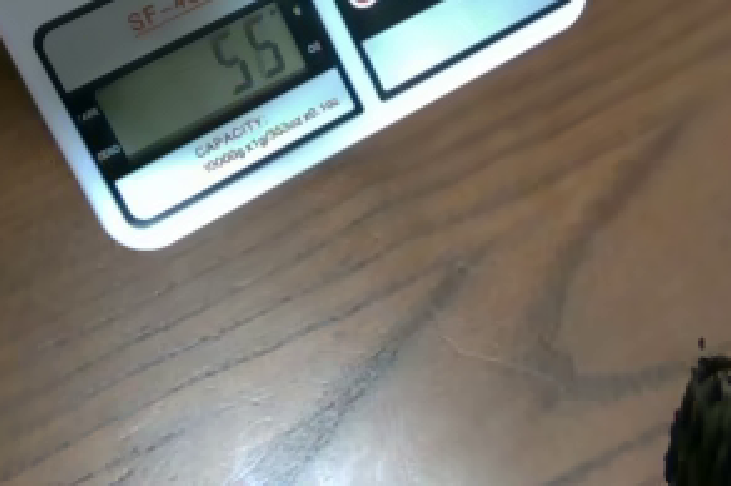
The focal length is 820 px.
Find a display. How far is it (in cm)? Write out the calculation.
Position in the image: (201, 81)
Endpoints: (110, 127), (292, 36)
Span in pixels = √((292 - 110)² + (127 - 36)²) = 203 px
Real span ≈ 5.1 cm
Distance = focal length × real span / span in pixels = 820 × 5.1 / 203 = 20.6 cm
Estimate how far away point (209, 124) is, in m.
0.21
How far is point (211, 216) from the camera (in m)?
0.21
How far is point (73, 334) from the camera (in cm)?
21.2
